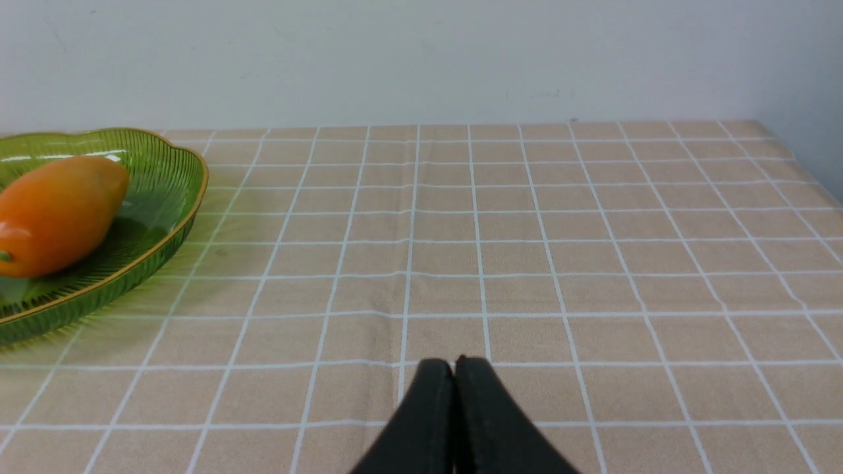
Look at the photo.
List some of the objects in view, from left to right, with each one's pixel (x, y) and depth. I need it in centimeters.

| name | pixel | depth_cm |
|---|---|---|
| orange vegetable | [53, 216] | 36.5 |
| green bowl | [167, 187] | 46.2 |

